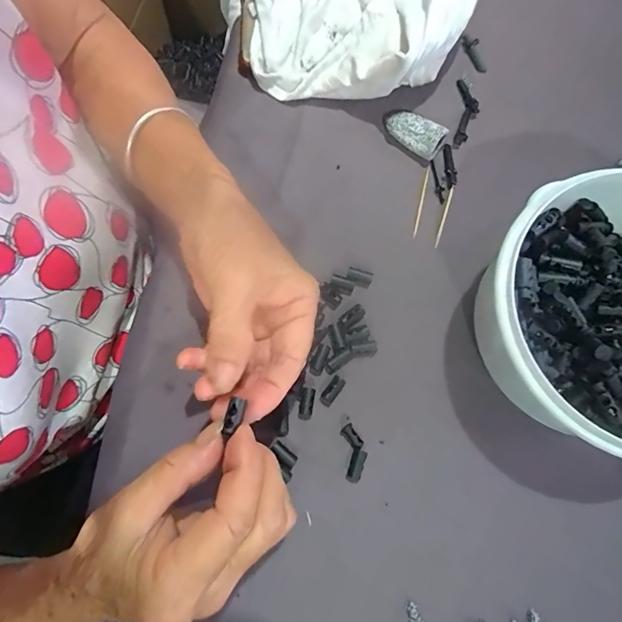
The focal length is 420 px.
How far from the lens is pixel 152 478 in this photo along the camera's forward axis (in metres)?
0.195

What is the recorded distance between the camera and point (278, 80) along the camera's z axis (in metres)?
0.336

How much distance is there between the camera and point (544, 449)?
280 mm

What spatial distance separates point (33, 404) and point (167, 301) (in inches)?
4.03

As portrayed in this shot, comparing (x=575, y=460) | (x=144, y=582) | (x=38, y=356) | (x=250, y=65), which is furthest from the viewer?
(x=250, y=65)

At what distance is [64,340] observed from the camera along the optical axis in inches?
10.59

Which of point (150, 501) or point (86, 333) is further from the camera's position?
point (86, 333)

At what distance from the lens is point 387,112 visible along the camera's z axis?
0.342 m

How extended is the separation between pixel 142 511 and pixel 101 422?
0.559ft

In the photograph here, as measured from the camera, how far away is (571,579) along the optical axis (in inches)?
10.17

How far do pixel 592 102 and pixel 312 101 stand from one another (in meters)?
0.234

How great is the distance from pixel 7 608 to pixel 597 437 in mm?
304

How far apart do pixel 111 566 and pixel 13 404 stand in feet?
0.357

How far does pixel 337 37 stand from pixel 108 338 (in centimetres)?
29.0

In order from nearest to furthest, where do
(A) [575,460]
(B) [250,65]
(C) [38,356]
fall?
1. (C) [38,356]
2. (A) [575,460]
3. (B) [250,65]

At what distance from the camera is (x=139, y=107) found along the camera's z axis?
0.940 ft

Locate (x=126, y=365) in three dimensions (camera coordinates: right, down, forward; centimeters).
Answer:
(-13.5, 4.0, 30.6)

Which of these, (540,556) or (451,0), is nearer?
(540,556)

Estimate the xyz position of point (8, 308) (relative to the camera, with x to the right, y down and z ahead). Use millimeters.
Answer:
(-161, -2, 223)

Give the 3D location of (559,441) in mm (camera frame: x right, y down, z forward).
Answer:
(167, 88, 281)

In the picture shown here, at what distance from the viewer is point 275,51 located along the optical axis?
33.8cm

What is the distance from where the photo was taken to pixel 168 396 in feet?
0.951
